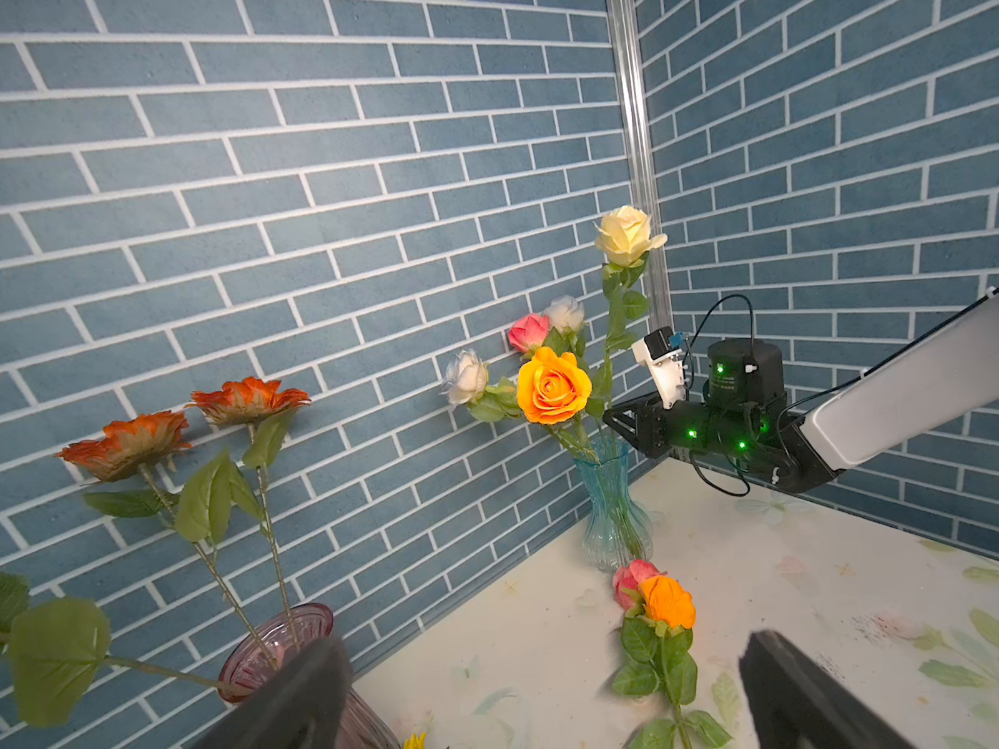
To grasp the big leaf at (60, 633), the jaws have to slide left.
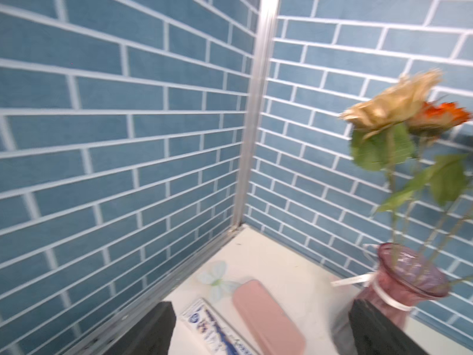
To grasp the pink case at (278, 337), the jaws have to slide right.
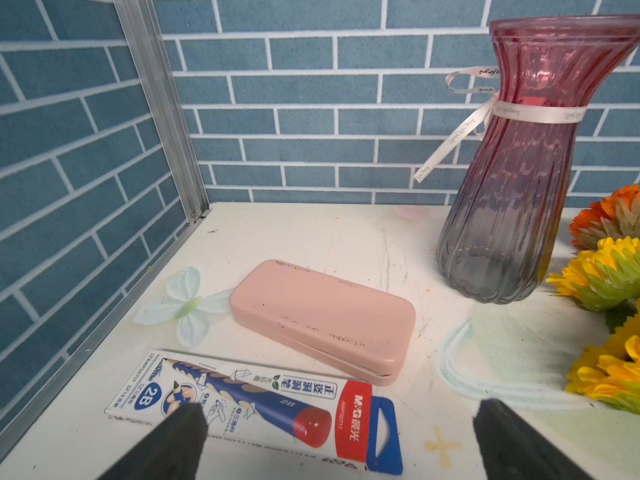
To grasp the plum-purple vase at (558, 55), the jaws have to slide right.
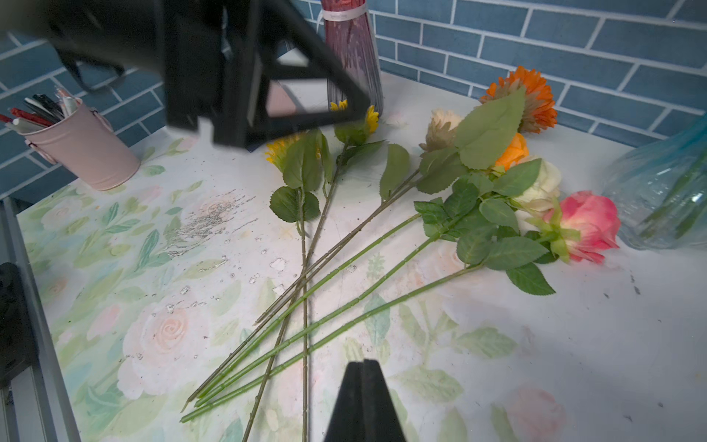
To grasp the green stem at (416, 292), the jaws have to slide right.
